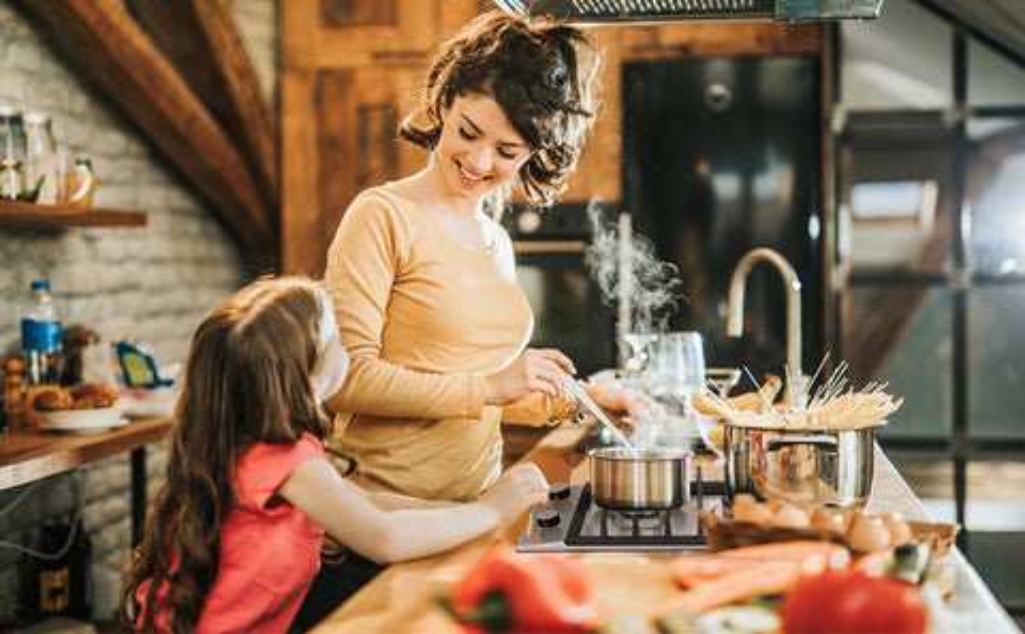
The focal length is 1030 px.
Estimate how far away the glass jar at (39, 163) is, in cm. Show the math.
Opposite edges: (40, 112), (42, 204)
Actual size: about 25.5 cm
Apparent size = sqrt((42 - 40)^2 + (204 - 112)^2) = 92 px
Distance = focal length * actual size / apparent size = 1030 * 25.5 / 92 = 285.5 cm
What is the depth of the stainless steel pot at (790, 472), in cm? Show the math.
Opposite edges: (724, 465), (874, 468)
Actual size: about 19.9 cm
Apparent size = sqrt((874 - 724)^2 + (468 - 465)^2) = 150 px
Distance = focal length * actual size / apparent size = 1030 * 19.9 / 150 = 136.6 cm
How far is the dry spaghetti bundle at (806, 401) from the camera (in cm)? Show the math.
Opposite edges: (692, 398), (904, 398)
Actual size: about 32.0 cm
Apparent size = 904 - 692 = 212 px
Distance = focal length * actual size / apparent size = 1030 * 32.0 / 212 = 155.5 cm
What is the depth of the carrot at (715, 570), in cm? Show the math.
Opposite edges: (673, 580), (746, 558)
Actual size: about 8.4 cm
Apparent size = sqrt((746 - 673)^2 + (580 - 558)^2) = 76 px
Distance = focal length * actual size / apparent size = 1030 * 8.4 / 76 = 113.8 cm
